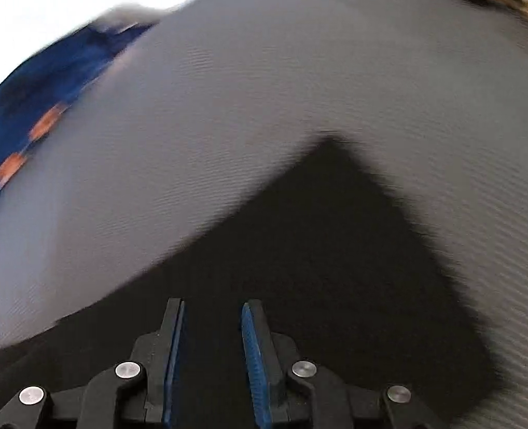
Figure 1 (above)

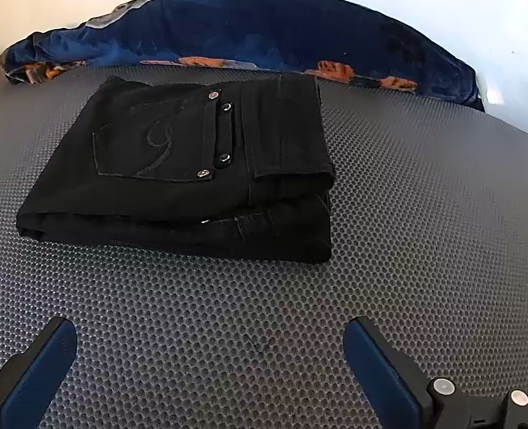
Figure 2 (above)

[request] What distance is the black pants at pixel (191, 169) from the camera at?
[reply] 0.249 m
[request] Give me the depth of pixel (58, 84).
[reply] 0.414 m
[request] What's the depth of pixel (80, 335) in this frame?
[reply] 0.175 m
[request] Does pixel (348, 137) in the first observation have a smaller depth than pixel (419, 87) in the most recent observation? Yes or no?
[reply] yes
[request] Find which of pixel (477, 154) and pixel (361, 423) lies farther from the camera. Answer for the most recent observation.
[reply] pixel (477, 154)
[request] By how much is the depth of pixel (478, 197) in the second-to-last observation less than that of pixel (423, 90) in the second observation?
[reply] 0.252 m
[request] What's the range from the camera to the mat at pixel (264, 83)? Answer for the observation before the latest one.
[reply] 0.257 m
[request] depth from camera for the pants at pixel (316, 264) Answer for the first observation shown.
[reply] 0.182 m
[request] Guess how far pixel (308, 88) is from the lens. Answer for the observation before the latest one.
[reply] 0.237 m
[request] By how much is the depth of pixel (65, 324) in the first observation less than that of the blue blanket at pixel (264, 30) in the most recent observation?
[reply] 0.145 m
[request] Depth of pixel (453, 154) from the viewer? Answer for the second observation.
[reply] 0.346 m
